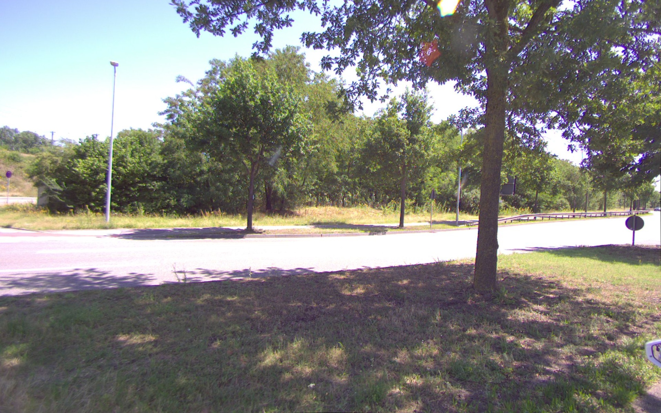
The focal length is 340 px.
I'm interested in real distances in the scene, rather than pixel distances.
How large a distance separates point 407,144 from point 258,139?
9240mm

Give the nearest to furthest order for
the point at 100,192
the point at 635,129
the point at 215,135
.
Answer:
the point at 635,129 < the point at 215,135 < the point at 100,192

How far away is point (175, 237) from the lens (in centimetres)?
1467

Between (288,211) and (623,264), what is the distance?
23395mm

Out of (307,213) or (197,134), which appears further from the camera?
(307,213)

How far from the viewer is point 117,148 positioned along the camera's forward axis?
84.3ft

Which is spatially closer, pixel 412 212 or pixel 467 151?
pixel 467 151

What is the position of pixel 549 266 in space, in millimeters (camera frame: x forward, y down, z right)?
(8278, 1339, 5292)

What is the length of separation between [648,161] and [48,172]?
32.5m

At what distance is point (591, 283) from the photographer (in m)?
6.54

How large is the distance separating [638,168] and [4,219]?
97.5 feet

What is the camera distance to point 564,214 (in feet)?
146

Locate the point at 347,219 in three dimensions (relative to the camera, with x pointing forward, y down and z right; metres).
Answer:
(26.33, 0.75, 1.09)

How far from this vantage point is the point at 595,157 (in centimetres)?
668

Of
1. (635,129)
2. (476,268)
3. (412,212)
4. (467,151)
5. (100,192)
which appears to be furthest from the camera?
(412,212)

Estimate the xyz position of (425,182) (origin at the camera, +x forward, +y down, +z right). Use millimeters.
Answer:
(37956, -2799, 10310)

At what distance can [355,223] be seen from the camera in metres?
24.3

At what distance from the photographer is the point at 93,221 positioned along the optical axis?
18.8 m

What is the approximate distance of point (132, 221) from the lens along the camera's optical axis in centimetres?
1910

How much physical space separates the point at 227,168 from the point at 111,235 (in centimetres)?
1169

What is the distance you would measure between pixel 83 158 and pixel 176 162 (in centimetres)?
575

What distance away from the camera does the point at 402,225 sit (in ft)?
76.4
